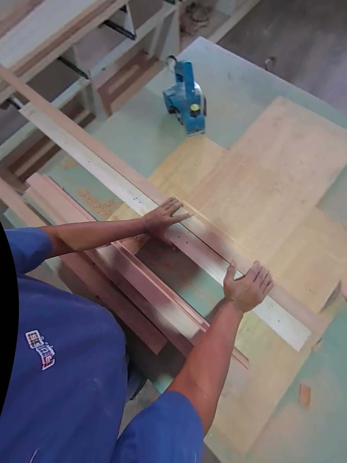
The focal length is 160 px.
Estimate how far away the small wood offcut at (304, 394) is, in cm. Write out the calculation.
Opposite edges: (305, 384), (304, 407)
True size ≈ 6.4 cm
Apparent size = √((305 - 304)² + (407 - 384)²) = 23 px
Distance = focal length × true size / apparent size = 160 × 6.4 / 23 = 44.5 cm
